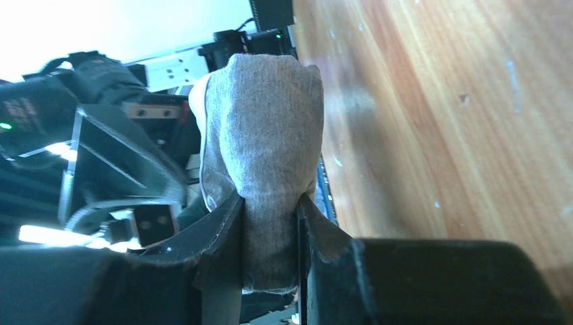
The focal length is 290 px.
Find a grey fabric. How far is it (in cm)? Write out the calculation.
Position in the image: (259, 114)
Opposite edges: (256, 55), (256, 290)
Apparent size = 290 - 55 = 235 px
Real size ≈ 9.8 cm
Distance from the camera = focal length · real size / apparent size = 290 · 9.8 / 235 = 12.1 cm
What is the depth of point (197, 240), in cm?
8.2
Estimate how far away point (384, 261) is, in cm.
3.2
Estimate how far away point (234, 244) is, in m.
0.100
